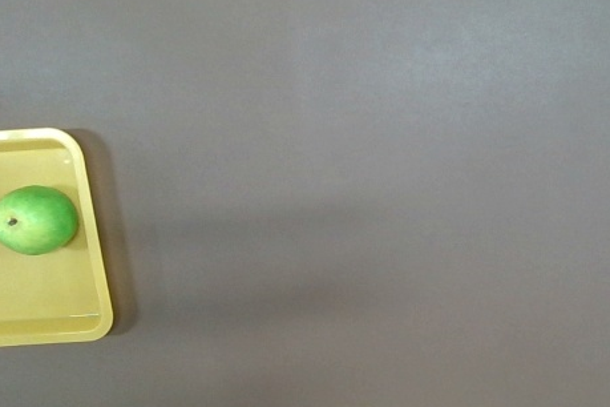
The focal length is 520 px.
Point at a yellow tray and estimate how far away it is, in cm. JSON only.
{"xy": [12, 299], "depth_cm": 66.5}
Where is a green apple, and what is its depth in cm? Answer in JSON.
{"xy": [33, 220], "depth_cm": 57.6}
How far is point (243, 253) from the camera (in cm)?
64.7
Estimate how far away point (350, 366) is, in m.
0.681
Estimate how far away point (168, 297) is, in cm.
66.3
